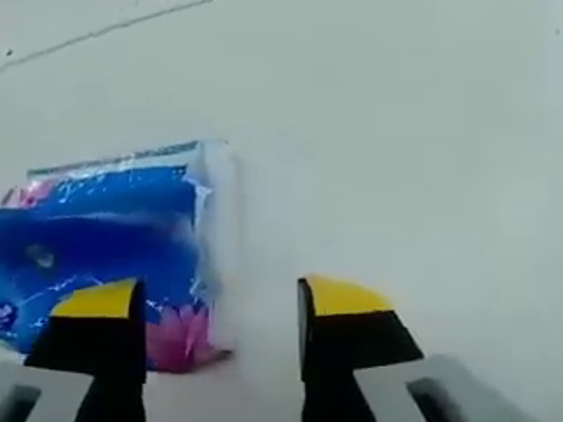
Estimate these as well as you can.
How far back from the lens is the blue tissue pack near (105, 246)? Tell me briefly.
I'd say 133 millimeters.

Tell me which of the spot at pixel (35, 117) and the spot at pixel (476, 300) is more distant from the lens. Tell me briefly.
That would be the spot at pixel (35, 117).

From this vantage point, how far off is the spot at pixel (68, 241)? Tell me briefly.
Roughly 131 millimeters.

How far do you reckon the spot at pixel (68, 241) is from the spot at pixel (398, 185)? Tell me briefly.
140 millimeters

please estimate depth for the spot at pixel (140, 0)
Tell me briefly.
Depth: 284 millimeters.

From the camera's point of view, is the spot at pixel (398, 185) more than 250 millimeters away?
No.

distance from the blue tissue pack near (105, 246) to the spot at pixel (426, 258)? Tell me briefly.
About 126 millimeters apart.

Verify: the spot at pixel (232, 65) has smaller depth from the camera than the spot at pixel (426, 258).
No.

